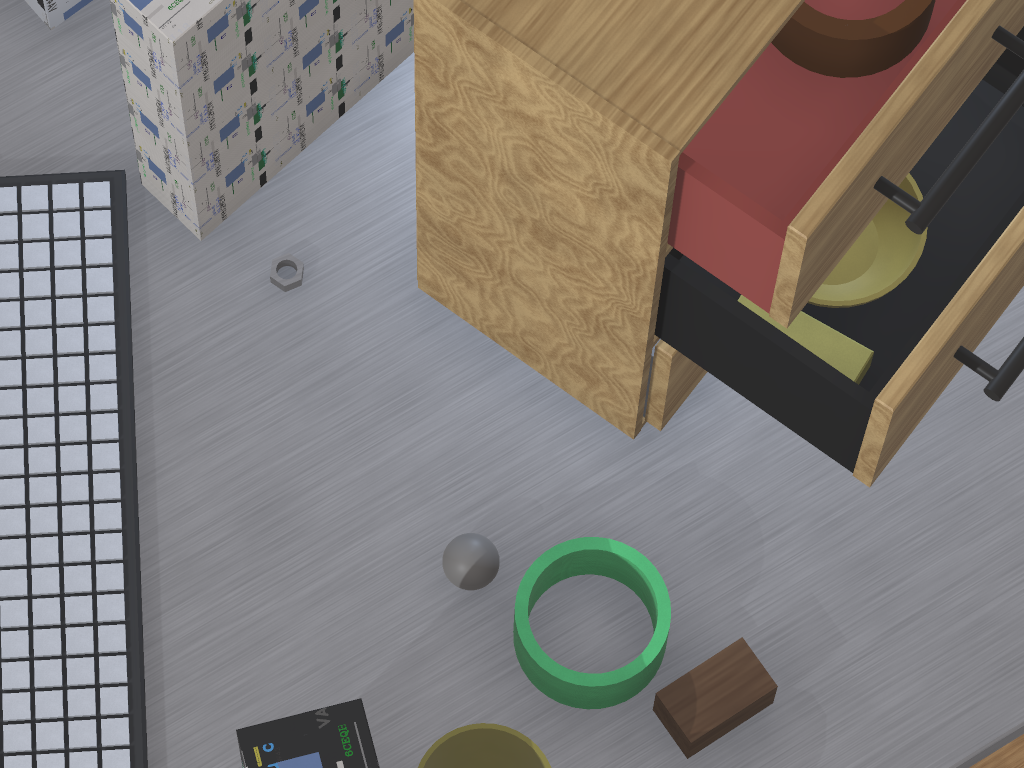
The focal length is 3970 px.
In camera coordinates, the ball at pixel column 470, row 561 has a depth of 234 cm.
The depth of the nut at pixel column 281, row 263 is 243 cm.
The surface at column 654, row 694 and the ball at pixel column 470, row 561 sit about 13 cm from each other.
